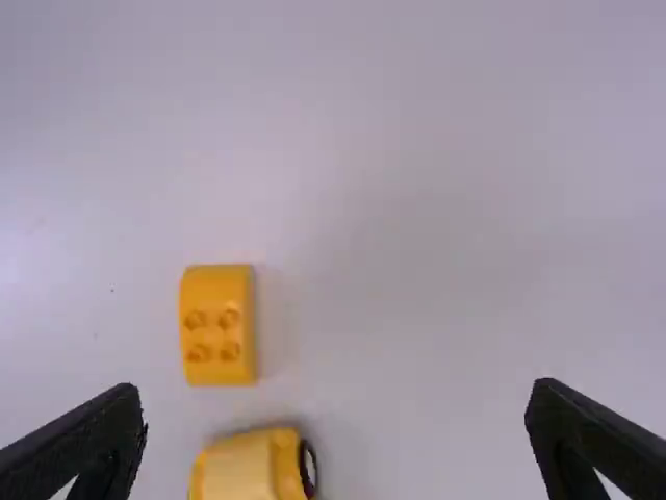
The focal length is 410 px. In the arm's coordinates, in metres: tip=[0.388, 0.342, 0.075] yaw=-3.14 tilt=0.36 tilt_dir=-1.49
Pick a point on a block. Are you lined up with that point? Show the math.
Block: pixel (215, 307)
Going straight down, the gripper lands at: (344, 304)
Gap right in the picture ≈ -0.058 m
Gap up in the picture ≈ 0.003 m
Picture right, in the arm's axes = (cos(yaw), sin(yaw)) = (cos(-3.14), sin(-3.14)) = (-1.000, -0.002)
Picture up, in the arm's axes = (-sin(yaw), cos(yaw)) = (0.002, -1.000)
Move = gap right × picture right + gap up × picture up = -0.058 × (-1.000, -0.002) + 0.003 × (0.002, -1.000) = (0.058, -0.003) m
Goal = tip + move = (0.388, 0.342) + (0.058, -0.003) = (0.446, 0.339) m
Distance to move = √(0.058² + (-0.003)²) = 0.058 m
Lined up (within 0.02 m)? 0.058 ≥ 0.02, so no
